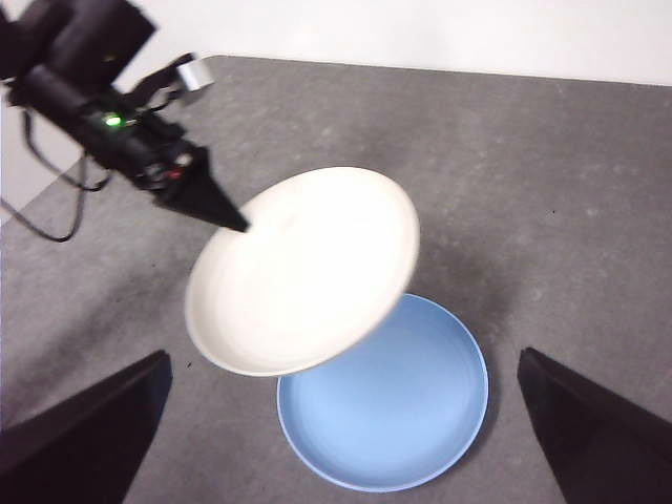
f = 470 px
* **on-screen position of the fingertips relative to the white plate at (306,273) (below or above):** below
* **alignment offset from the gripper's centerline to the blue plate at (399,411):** right: 0.05 m and down: 0.23 m
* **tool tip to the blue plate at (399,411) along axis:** 0.26 m
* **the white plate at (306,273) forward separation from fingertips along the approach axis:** 0.24 m
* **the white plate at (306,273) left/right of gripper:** left
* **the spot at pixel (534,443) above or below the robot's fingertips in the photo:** below
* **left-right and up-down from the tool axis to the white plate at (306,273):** left: 0.03 m and down: 0.08 m
